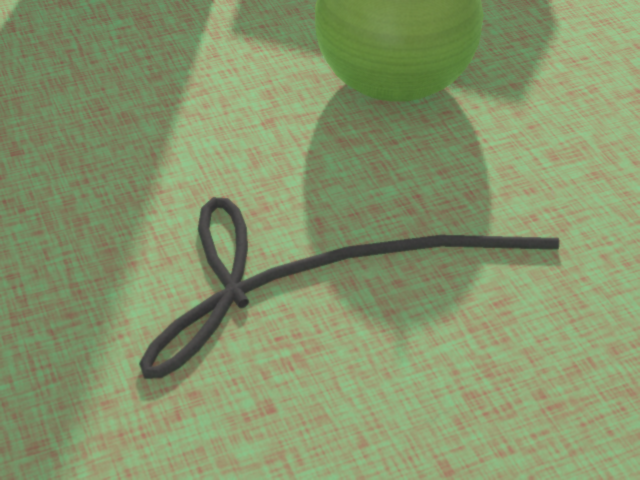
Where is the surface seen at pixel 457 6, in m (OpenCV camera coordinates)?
(0.056, -0.095, 0.495)

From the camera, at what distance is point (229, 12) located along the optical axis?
58.5cm

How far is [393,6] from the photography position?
1.600ft

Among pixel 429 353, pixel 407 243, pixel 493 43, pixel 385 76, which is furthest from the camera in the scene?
pixel 493 43

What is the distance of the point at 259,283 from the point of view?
446 mm

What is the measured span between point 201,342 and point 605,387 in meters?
0.14

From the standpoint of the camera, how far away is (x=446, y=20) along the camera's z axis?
1.615 feet

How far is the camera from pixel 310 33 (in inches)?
22.56

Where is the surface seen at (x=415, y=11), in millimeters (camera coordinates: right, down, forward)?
(38, -92, 487)

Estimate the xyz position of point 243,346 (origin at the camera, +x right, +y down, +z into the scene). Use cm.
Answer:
(-2.7, 3.8, 42.7)

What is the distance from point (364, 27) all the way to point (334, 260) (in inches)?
3.98

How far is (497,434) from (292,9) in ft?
0.88

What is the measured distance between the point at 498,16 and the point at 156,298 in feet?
0.80

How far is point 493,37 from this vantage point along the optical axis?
0.57 meters

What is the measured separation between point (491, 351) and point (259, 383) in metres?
0.08

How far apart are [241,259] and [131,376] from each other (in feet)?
0.21

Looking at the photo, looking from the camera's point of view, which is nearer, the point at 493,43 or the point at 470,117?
the point at 470,117

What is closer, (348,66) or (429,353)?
(429,353)

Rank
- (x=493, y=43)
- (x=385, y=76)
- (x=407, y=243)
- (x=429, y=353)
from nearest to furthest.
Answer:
(x=429, y=353), (x=407, y=243), (x=385, y=76), (x=493, y=43)

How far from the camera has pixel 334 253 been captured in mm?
457

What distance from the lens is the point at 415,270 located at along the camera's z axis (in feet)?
1.50

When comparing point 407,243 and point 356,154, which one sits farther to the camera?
point 356,154

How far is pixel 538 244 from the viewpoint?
0.46m
